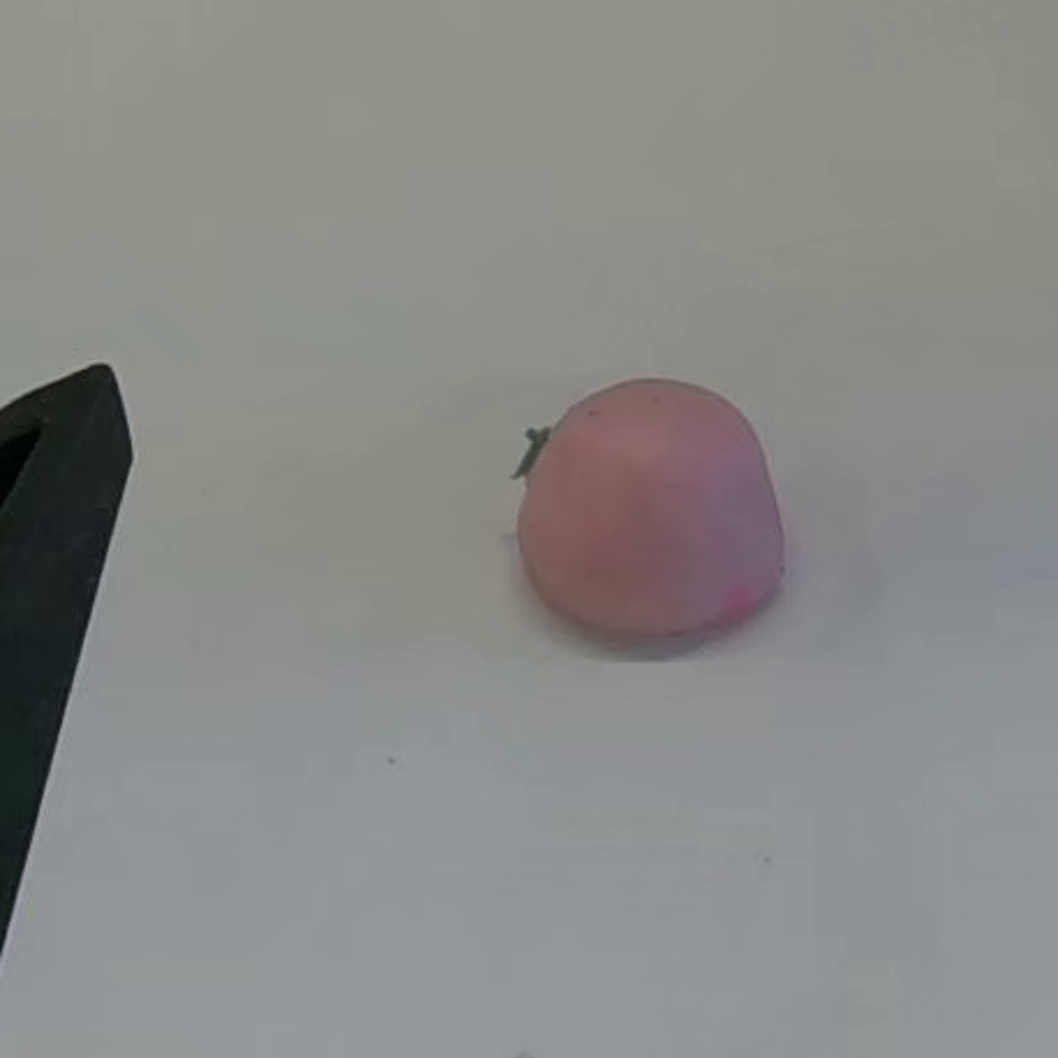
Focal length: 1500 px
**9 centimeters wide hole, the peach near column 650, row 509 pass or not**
yes

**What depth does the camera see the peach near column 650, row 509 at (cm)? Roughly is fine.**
approx. 30 centimeters

